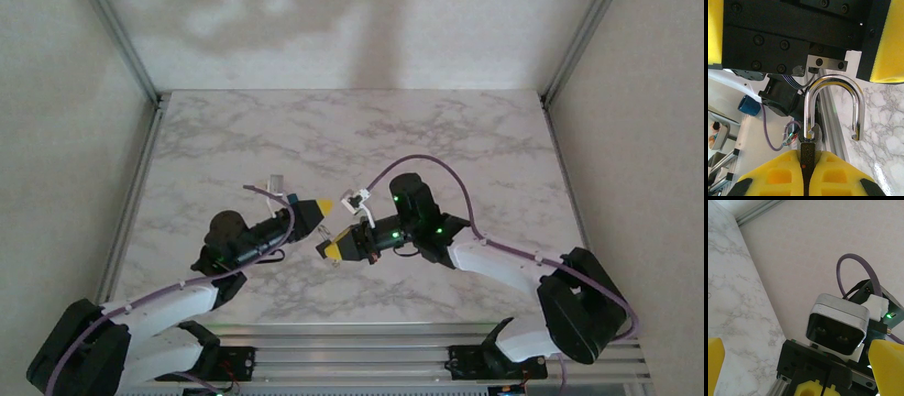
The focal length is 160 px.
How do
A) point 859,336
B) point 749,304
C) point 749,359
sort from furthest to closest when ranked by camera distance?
point 749,304 > point 749,359 > point 859,336

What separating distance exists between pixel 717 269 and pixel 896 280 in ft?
2.281

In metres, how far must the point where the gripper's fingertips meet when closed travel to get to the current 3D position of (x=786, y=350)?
0.068

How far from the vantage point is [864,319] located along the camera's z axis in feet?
0.378

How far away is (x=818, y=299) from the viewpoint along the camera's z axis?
124 mm

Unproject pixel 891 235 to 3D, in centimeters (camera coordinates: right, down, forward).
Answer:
(36.4, -26.6, 70.2)

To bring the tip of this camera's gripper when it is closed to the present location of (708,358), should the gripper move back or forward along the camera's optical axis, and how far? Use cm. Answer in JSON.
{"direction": "back", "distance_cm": 1.8}

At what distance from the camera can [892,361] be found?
0.077 metres

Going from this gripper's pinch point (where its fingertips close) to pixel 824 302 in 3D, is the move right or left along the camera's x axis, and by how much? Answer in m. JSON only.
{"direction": "right", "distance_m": 0.019}

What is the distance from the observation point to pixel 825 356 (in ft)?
0.508

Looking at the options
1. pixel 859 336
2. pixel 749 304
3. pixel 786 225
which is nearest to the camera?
pixel 859 336

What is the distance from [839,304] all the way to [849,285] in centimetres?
63.2

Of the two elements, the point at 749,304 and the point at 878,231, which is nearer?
the point at 749,304

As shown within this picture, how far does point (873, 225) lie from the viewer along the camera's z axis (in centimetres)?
70.9

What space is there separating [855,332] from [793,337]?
68.3 cm

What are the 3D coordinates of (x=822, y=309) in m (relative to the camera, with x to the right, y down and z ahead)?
(0.012, 0.008, 0.117)

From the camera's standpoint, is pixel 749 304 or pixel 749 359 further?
pixel 749 304

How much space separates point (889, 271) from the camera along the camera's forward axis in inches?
27.95

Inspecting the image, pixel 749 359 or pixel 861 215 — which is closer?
pixel 749 359

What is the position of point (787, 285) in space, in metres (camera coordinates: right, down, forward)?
(-0.090, -0.058, 0.765)

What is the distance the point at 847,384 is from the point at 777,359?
0.474m

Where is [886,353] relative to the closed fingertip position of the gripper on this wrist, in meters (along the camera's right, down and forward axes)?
(0.045, -0.002, -0.014)

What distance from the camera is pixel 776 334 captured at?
2.104ft

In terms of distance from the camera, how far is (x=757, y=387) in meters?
0.394

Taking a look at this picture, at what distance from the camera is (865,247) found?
718 millimetres

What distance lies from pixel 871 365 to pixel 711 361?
0.293 ft

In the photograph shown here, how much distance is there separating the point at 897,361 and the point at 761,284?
0.691 metres
